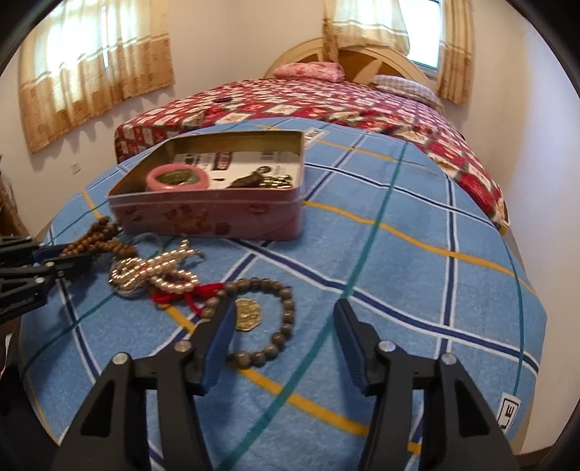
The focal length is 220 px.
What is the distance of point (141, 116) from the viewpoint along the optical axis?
805 millimetres

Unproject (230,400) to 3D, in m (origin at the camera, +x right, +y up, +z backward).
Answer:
(-0.028, -0.082, -0.096)

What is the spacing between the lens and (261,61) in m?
1.906

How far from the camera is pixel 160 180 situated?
0.766ft

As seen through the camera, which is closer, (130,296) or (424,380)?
(424,380)

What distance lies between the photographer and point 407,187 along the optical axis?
0.758 feet

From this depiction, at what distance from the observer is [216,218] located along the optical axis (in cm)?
17.3

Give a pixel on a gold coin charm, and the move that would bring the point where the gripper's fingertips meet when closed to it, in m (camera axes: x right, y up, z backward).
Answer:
(247, 313), offset (-0.024, -0.007, -0.009)

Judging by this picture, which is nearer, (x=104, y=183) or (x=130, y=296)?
(x=130, y=296)

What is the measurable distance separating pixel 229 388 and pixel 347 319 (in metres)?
0.074

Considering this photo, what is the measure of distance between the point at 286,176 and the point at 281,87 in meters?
1.140

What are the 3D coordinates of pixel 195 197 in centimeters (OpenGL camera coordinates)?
(-6.8, 3.8, -16.1)

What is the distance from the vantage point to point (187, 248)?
0.582 ft

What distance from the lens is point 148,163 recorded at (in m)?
0.233

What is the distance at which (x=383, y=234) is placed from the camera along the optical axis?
0.179 metres

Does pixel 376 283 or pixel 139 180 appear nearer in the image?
pixel 376 283

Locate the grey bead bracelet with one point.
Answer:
(286, 319)

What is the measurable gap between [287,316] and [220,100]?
3.055 feet

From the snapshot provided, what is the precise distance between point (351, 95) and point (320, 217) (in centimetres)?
110.2
